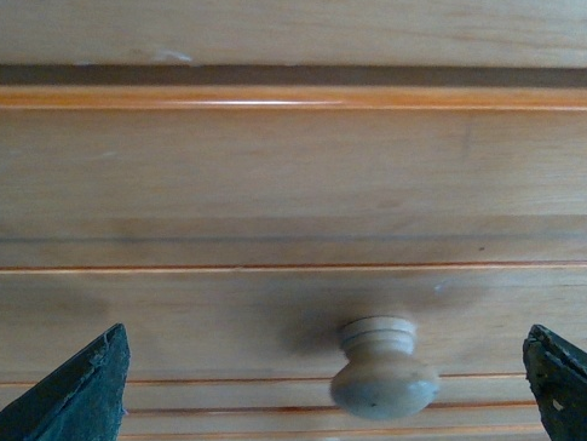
Q1. How far is the taller drawer at <253, 295> from me, looking through this camera (cm)? Roughly is fine. Format: JSON
A1. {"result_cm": 10}

Q2. Estimate the true distance between the surface at <431, 314> and the taller drawer at <253, 295>. I need it in cm. Roughly is fine. Format: JSON
A2. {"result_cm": 4}

Q3. Of the surface at <23, 91> and the surface at <462, 436>, which lies nearer to the camera? Format: JSON
A3. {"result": "surface at <23, 91>"}

